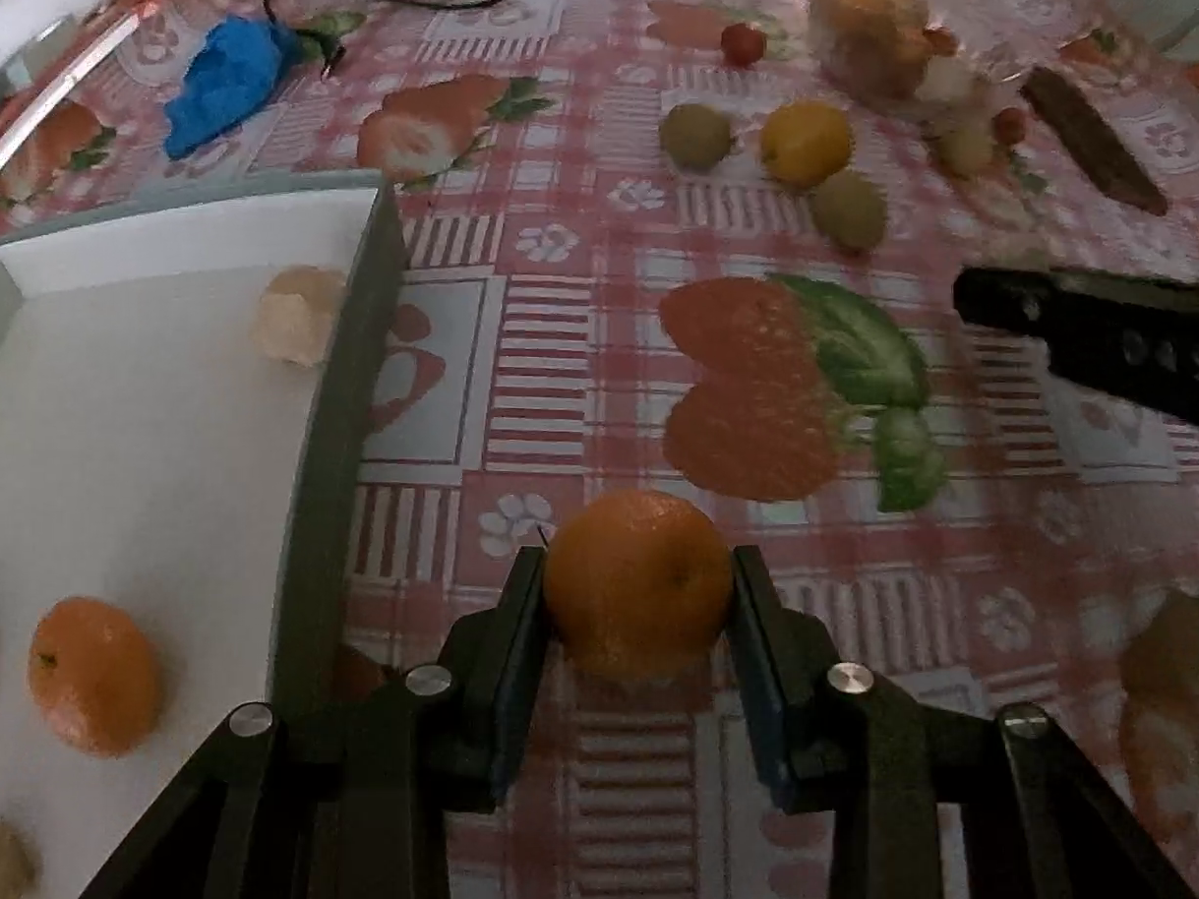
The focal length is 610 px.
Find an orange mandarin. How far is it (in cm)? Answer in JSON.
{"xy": [639, 589], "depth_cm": 9.7}
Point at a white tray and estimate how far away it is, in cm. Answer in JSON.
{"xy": [160, 432], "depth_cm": 13.6}
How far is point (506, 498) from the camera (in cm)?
14.1
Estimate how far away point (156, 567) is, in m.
0.12
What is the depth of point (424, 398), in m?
0.15
